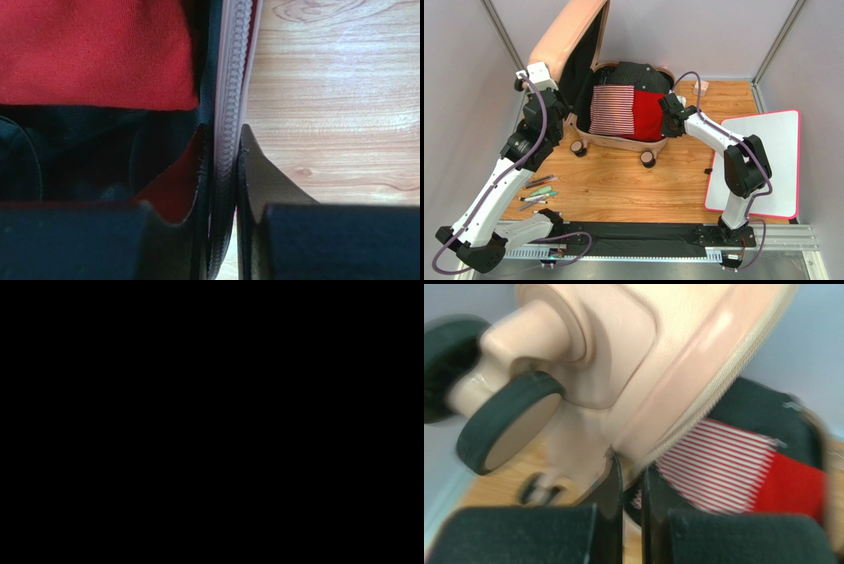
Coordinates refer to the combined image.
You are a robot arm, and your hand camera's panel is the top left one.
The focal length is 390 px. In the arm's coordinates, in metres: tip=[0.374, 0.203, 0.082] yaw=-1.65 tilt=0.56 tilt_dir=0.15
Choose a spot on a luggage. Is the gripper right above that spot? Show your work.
Luggage: at (242, 13)
Where the gripper would land: (244, 71)
Gap right in the picture ≈ 0.011 m
Gap up in the picture ≈ 0.051 m
Picture right, in the arm's axes = (cos(yaw), sin(yaw)) = (cos(-1.65), sin(-1.65)) = (-0.079, -0.997)
Picture up, in the arm's axes = (-sin(yaw), cos(yaw)) = (0.997, -0.079)
Move = gap right * picture right + gap up * picture up = 0.011 * (-0.079, -0.997) + 0.051 * (0.997, -0.079) = (0.050, -0.015) m
New position = tip + move = (0.374, 0.203) + (0.050, -0.015) = (0.424, 0.188) m
Length of the move = sqrt(0.050^2 + (-0.015)^2) = 0.052 m
Lined up (within 0.02 m)? 0.052 >= 0.02, so no
